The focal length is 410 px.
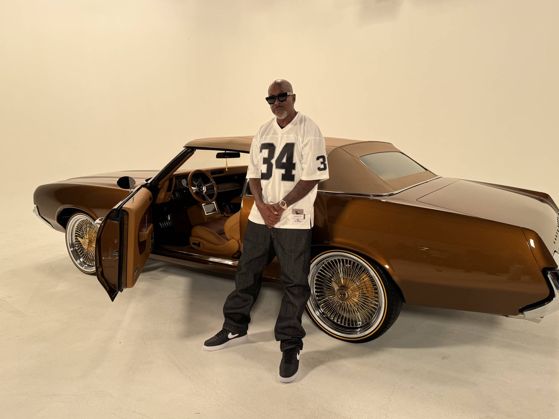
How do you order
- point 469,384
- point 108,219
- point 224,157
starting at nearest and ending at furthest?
point 469,384 → point 108,219 → point 224,157

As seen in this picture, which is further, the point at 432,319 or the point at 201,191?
the point at 201,191

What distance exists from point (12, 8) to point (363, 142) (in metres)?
7.70

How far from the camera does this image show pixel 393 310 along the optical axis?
8.07ft

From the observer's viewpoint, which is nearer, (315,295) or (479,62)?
(315,295)

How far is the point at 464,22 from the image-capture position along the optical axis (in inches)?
228

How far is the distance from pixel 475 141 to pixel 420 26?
6.23 feet

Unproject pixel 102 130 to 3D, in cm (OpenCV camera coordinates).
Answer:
(-348, -155, 802)

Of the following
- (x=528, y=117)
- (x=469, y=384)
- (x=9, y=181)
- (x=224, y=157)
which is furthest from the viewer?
(x=9, y=181)

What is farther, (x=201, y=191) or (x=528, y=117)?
(x=528, y=117)

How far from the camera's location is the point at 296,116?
7.84 feet

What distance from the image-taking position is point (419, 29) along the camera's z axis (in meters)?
6.10

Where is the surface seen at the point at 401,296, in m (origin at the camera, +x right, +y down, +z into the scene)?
(0.74, 0.53, 2.48)

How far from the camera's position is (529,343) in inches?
104

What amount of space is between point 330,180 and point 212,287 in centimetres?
154

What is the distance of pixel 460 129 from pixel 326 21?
2.85m

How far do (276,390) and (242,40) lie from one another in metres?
6.90

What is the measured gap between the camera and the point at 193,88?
7992 mm

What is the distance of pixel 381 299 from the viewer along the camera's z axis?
2.48 m

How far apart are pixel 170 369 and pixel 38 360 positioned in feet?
2.71

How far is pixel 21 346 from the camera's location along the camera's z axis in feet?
8.69

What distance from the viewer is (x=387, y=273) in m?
2.42

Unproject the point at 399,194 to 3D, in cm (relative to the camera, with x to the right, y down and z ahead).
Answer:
(77, -9, 262)
